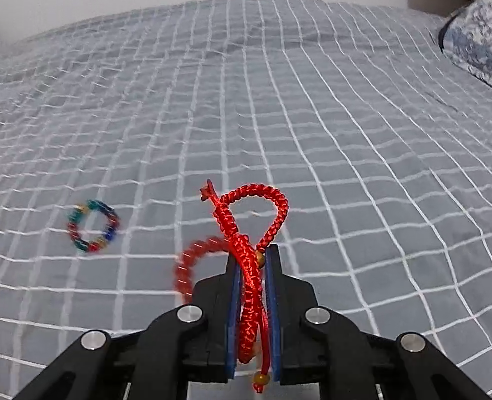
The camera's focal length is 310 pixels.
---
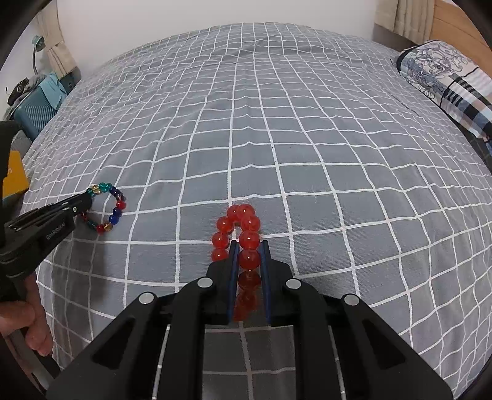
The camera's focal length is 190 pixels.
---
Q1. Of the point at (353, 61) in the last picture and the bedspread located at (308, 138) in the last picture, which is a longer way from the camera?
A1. The point at (353, 61) in the last picture.

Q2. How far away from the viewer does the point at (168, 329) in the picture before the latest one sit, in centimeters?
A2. 6.9 centimeters.

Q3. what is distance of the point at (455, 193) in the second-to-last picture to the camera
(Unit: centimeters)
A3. 29.0 centimeters.

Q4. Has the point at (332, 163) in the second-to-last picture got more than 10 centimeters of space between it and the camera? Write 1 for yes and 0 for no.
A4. 1

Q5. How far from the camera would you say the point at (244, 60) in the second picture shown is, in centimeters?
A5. 44.7 centimeters.

